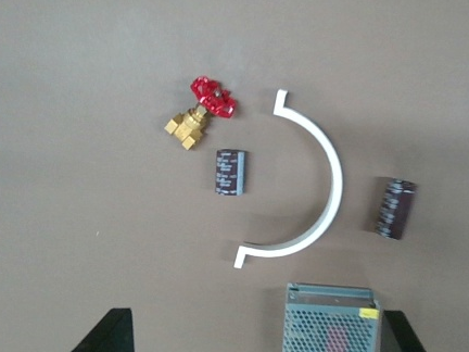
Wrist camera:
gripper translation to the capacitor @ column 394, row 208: 12.6 centimetres right, 0.2 centimetres up, 27.8 centimetres forward.
